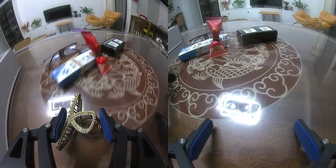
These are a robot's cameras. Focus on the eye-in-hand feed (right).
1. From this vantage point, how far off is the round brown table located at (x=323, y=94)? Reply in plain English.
Relative to the camera, the round brown table located at (x=323, y=94) sits at a depth of 5.3 in.
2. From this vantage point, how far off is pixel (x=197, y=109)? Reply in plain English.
Relative to the camera, pixel (x=197, y=109) sits at a depth of 5.1 in.
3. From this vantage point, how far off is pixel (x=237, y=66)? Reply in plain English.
Relative to the camera, pixel (x=237, y=66) sits at a depth of 7.3 in.
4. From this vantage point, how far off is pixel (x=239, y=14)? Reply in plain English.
Relative to the camera, pixel (x=239, y=14) sits at a depth of 93.7 in.
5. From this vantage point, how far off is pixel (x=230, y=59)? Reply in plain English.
Relative to the camera, pixel (x=230, y=59) sits at a depth of 8.1 in.
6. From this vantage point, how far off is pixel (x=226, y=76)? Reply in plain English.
Relative to the camera, pixel (x=226, y=76) sits at a depth of 6.7 in.
